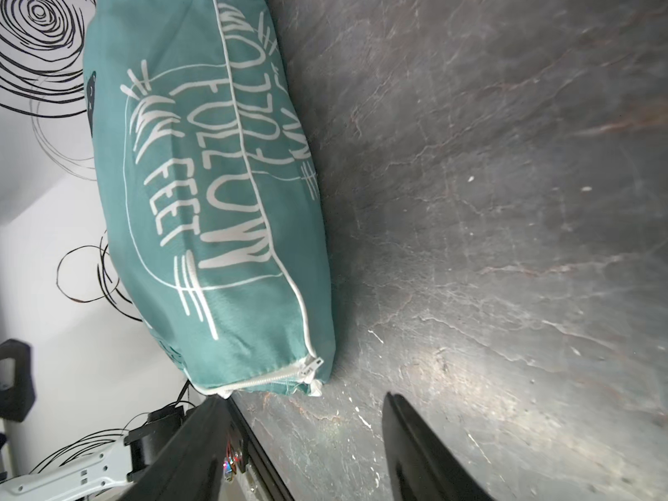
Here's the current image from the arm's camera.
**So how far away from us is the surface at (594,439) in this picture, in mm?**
134 mm.

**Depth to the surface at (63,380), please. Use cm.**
57.3 cm.

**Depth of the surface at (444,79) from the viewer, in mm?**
168 mm.

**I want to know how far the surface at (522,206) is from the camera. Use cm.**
14.6 cm.

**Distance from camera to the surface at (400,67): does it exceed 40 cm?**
Nope.

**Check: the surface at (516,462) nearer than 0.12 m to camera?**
Nope.

